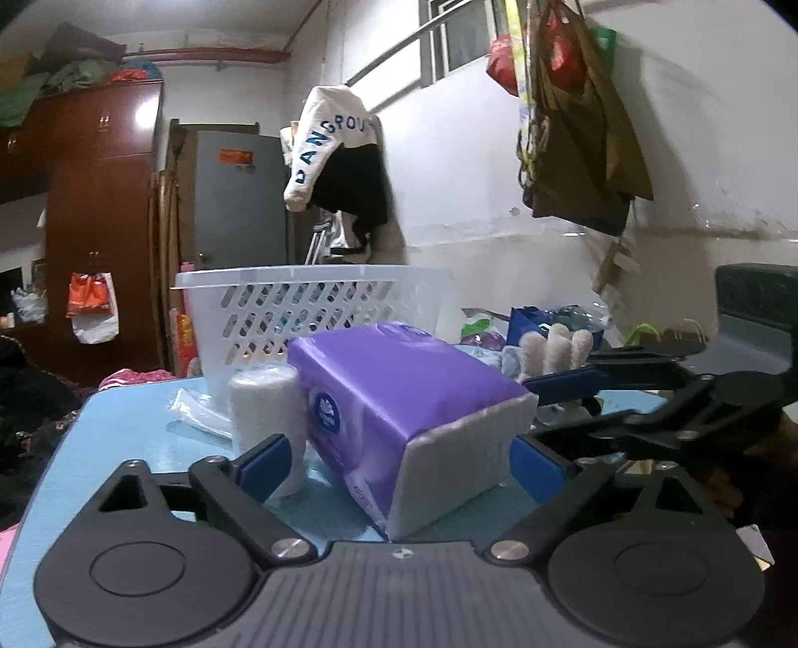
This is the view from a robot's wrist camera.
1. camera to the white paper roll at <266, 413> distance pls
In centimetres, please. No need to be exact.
Roughly 18 cm from the viewpoint.
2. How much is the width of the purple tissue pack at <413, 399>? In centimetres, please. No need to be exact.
My estimate is 11 cm.
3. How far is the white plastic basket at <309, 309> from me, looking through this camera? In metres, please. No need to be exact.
0.34 m, roughly.
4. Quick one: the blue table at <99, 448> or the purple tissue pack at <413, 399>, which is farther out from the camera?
The blue table is further.
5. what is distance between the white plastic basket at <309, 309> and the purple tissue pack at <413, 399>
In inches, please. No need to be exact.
Roughly 8 in in a straight line.
